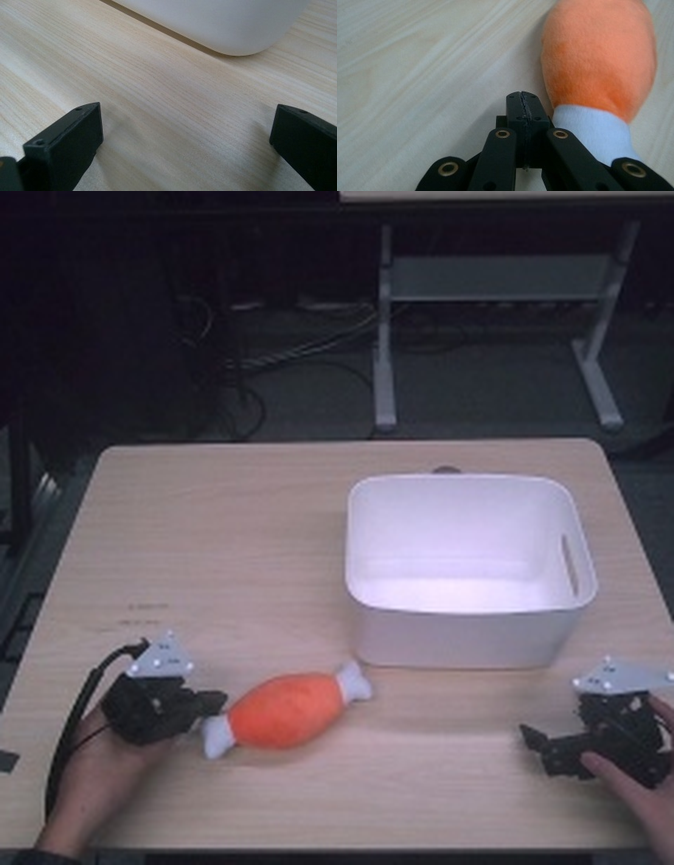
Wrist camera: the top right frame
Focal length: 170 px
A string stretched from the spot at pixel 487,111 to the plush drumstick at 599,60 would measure 0.08 meters.
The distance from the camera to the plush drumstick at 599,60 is 0.11 meters.
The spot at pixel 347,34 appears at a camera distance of 0.14 meters.
